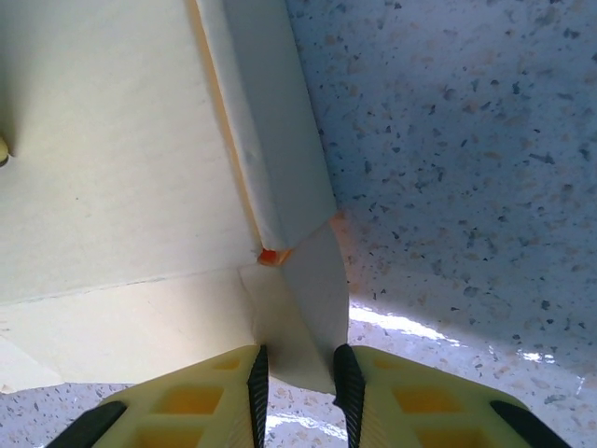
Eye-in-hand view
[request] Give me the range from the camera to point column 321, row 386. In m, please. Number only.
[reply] 0.094
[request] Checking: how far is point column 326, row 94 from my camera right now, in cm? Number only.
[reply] 10.2
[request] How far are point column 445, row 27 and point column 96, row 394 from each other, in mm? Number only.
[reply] 208
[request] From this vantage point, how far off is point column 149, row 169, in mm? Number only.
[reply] 82
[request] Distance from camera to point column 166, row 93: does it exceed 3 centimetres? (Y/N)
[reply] Y
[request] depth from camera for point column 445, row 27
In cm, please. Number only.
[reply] 8.7
